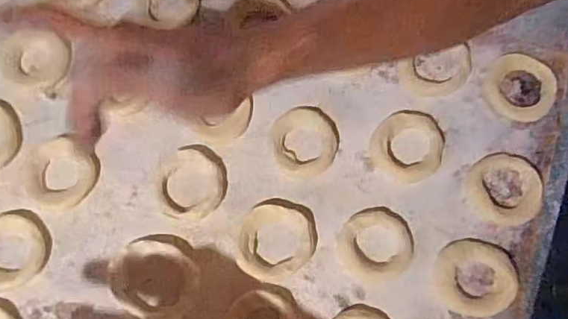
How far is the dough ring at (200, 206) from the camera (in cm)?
44.7
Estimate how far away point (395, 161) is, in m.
0.44
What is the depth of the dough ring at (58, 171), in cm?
45.2
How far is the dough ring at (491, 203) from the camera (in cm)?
44.1
